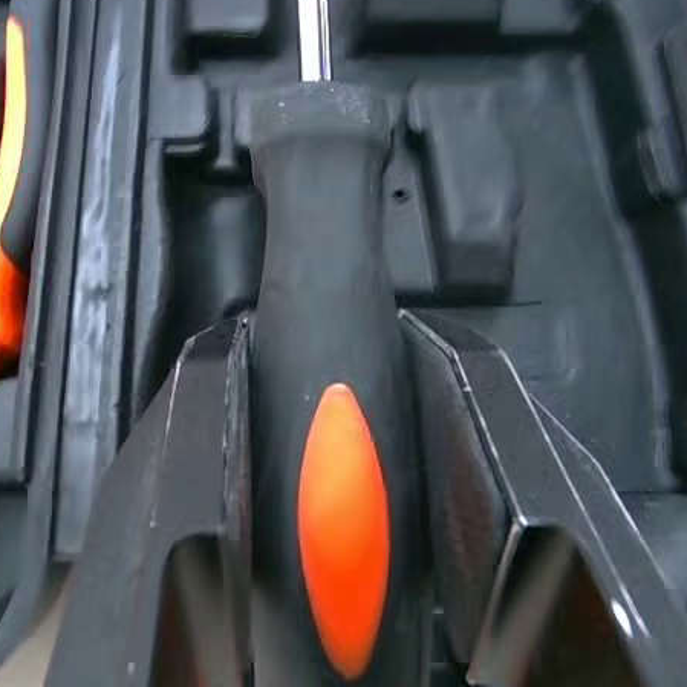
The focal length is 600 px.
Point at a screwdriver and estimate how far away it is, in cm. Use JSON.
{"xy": [338, 557], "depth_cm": 7.0}
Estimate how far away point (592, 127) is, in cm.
15.0
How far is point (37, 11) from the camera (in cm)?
14.0
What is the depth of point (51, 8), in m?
0.141
